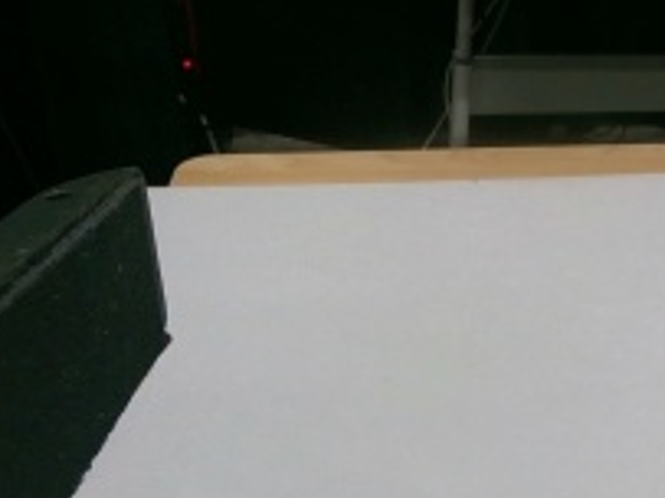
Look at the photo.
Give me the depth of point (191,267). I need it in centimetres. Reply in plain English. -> About 38.3 cm from the camera.
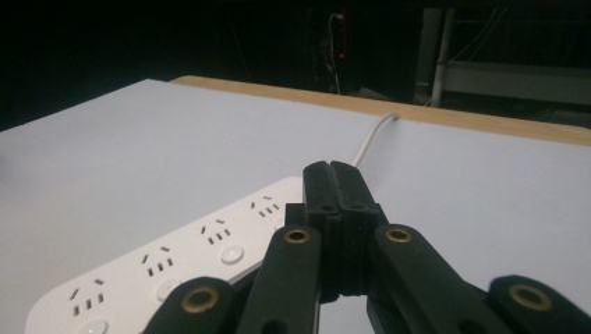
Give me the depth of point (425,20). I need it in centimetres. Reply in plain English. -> About 171.5 cm from the camera.
